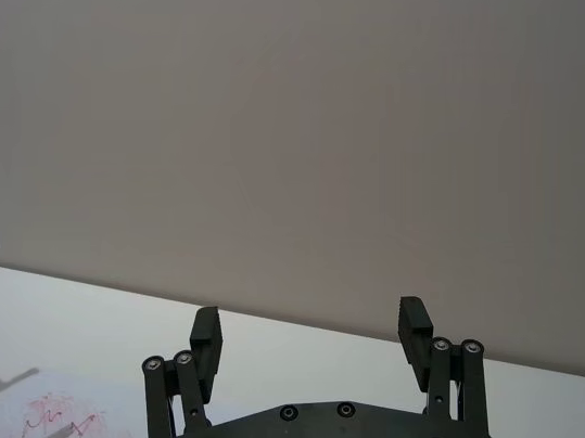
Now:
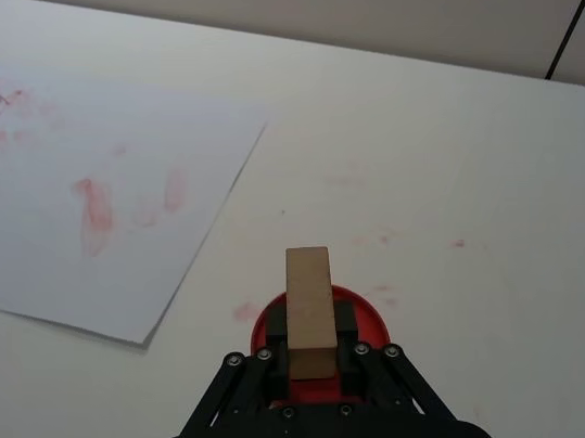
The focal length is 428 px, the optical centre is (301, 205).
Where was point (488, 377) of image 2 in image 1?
out of view
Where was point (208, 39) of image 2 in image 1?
[270, 338]
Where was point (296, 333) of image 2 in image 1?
out of view
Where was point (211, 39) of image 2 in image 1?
[272, 338]
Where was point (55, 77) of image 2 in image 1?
[127, 394]
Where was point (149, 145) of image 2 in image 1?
out of view
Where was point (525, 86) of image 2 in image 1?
[582, 391]
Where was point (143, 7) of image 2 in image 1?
[205, 299]
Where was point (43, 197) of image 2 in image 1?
out of view
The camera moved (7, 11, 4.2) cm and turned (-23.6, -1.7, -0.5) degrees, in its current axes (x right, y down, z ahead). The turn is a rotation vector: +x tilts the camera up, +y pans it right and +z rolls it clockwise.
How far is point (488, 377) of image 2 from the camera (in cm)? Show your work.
In image 1: out of view, so can't triangulate
Estimated depth ≈ 20.5 cm
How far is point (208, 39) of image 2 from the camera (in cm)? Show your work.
In image 1: (270, 338)
Lens distortion: small
Without the rotation = (270, 338) rotated by (23.6, 1.7, 0.5) degrees = (284, 157)
Parallax in y = 157 − 39 = 118 px
Pixels from centre = 157 − 205 = -48 px
Depth = (focal length × move down − pixels from centre × move ahead) / parallax = (428 × 11 − (-48) × 4.2) / 118 = (4708 − (-201.6)) / 118 = 4909.6 / 118 = 41.6 cm
